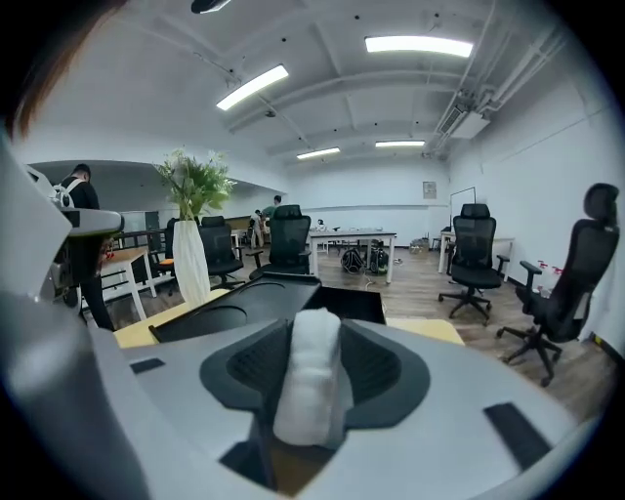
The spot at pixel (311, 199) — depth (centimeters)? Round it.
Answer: 521 cm
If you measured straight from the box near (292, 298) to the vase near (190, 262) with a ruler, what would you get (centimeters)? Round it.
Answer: 23 cm
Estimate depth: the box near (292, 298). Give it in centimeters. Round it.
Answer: 23 cm
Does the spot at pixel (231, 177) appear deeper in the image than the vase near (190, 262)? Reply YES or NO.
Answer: YES
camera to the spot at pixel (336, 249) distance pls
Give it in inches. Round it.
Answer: 184 in
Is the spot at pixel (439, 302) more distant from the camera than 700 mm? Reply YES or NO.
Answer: YES
